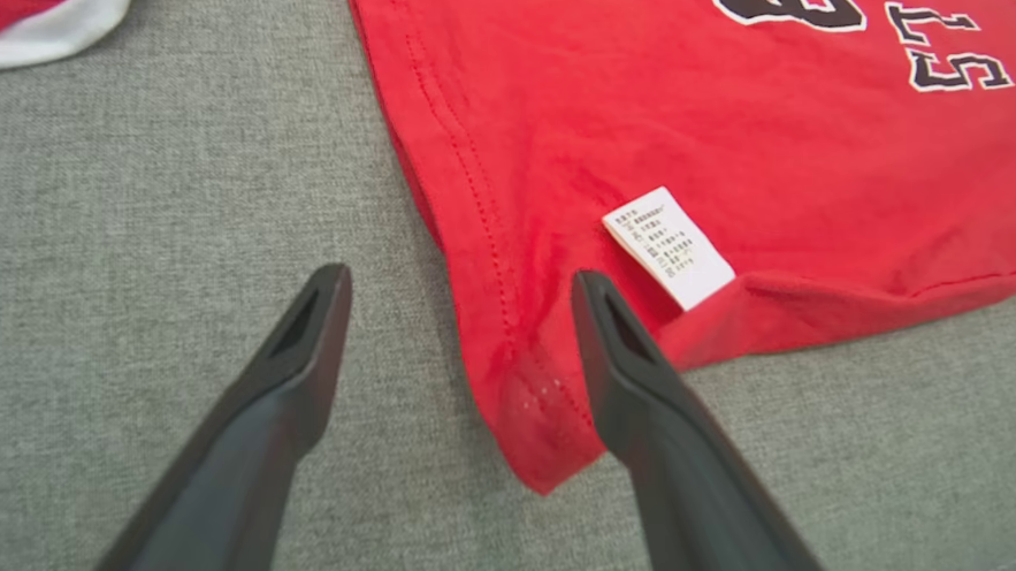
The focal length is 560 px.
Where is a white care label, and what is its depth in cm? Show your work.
Position in the image: (669, 246)
Opposite edges: (630, 202), (708, 296)
Span in the image = √((708 - 630)² + (296 - 202)²) = 122 px
Actual span ≈ 2.9 cm
Distance = focal length × actual span / span in the image = 560 × 2.9 / 122 = 13.3 cm
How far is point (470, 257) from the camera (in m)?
0.130
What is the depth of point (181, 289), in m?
0.123
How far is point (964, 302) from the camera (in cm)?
16.5
